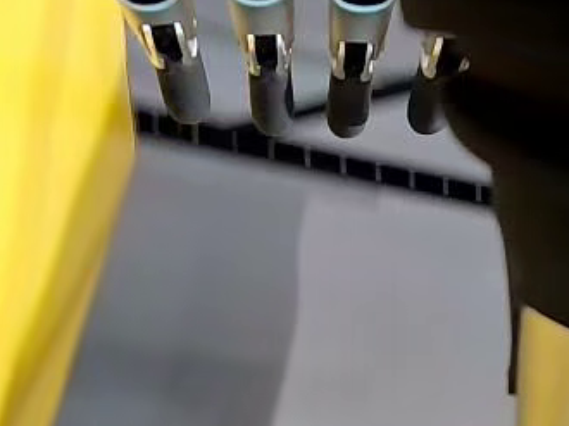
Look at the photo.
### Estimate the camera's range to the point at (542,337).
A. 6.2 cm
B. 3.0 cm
A

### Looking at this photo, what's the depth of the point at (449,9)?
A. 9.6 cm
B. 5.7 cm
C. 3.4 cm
B

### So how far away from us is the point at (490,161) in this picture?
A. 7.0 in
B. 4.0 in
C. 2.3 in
C

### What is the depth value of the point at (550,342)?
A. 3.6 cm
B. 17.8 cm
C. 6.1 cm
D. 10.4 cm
C

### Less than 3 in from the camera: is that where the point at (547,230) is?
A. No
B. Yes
B

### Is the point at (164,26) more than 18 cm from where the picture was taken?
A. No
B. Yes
A

